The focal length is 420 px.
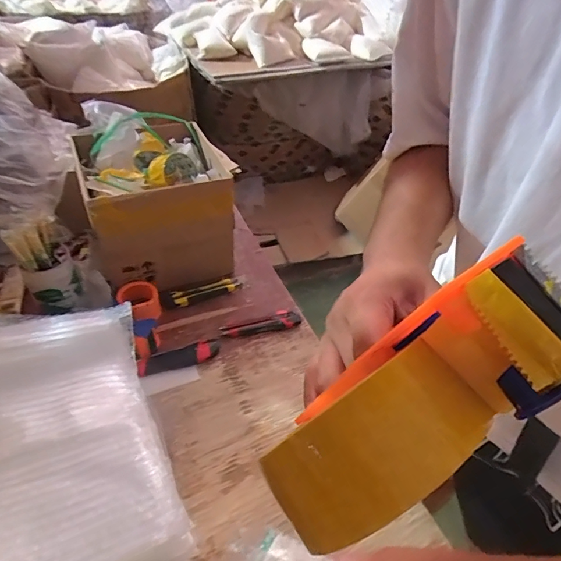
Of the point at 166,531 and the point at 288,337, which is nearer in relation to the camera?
the point at 166,531

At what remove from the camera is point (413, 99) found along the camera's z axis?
0.375 meters

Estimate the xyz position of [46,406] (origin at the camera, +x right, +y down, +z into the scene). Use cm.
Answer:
(-28.6, 15.4, 51.5)

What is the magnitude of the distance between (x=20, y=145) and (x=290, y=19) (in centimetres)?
176.4

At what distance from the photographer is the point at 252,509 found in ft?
1.866

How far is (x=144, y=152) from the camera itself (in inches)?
32.99

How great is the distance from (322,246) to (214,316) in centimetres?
121.2

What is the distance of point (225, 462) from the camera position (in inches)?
24.07

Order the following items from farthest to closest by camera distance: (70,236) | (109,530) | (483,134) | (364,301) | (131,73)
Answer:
(131,73) → (70,236) → (109,530) → (483,134) → (364,301)

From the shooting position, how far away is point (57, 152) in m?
0.888

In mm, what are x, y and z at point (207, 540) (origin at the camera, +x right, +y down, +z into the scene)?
(-93, 331, 538)

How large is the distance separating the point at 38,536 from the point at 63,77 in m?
1.820

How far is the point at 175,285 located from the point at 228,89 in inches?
53.71

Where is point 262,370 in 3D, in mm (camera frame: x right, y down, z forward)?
(-32, 157, 738)

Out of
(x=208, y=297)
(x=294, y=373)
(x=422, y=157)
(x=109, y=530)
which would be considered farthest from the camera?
(x=208, y=297)

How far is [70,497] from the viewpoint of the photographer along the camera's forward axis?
0.439m

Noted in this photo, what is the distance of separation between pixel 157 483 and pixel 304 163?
2.136 meters

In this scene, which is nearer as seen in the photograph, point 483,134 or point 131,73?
point 483,134

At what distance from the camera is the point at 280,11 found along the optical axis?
6.969 feet

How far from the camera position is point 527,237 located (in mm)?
262

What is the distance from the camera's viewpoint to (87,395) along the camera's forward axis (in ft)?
1.743

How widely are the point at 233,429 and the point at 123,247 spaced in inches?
14.61

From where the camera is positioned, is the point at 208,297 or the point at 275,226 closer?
the point at 208,297
